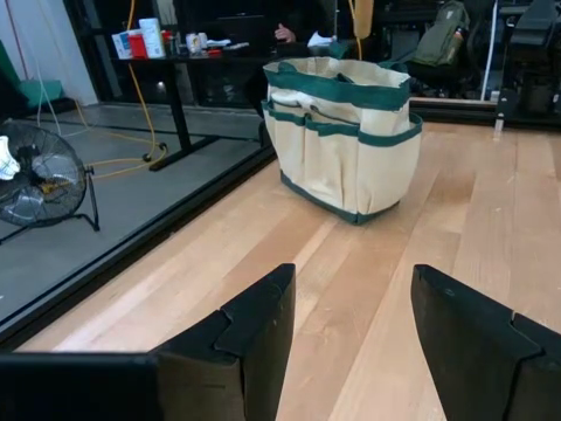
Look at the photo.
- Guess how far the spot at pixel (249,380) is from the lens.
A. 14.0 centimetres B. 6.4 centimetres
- B
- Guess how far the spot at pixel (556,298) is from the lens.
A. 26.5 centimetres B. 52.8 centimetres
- A
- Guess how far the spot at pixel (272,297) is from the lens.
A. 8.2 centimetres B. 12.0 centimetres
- A
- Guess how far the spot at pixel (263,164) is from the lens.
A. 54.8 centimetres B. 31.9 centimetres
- A
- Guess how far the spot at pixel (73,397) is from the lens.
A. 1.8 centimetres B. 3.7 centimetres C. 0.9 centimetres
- B
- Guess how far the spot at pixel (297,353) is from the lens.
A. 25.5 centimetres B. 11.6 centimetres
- A
